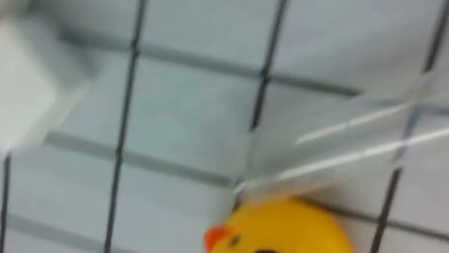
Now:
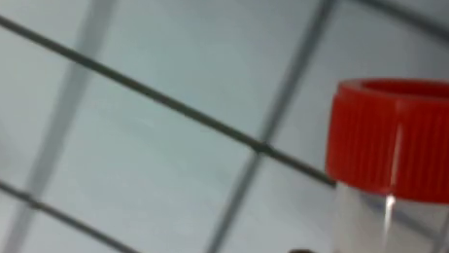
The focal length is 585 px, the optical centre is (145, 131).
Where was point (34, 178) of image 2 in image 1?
[129, 30]
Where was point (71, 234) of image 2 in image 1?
[169, 64]
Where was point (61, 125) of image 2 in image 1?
out of view
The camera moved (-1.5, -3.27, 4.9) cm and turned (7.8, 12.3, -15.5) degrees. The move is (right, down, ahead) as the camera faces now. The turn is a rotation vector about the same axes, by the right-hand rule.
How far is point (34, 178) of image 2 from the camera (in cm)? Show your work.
Same point in image 1: (129, 30)
Lens distortion: small
Without the rotation = (129, 30) rotated by (-7.8, -12.3, 15.5) degrees = (21, 91)
Shift in y = 91 − 178 = -87 px
Pixels from centre = 91 − 131 = -40 px
Depth = (focal length × move down − pixels from centre × move ahead) ÷ shift = (585 × (-3.27) − (-40) × 4.9) ÷ (-87) = (-1912.95 − (-196)) ÷ (-87) = -1716.95 ÷ (-87) = 19.7 cm
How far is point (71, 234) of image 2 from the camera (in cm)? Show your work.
Same point in image 1: (169, 64)
Lens distortion: small
Without the rotation = (169, 64) rotated by (-7.8, -12.3, 15.5) degrees = (50, 135)
Shift in y = 135 − 234 = -99 px
Pixels from centre = 135 − 131 = 4 px
Depth = (focal length × move down − pixels from centre × move ahead) ÷ shift = (585 × (-3.27) − 4 × 4.9) ÷ (-99) = (-1912.95 − 19.6) ÷ (-99) = -1932.55 ÷ (-99) = 19.5 cm
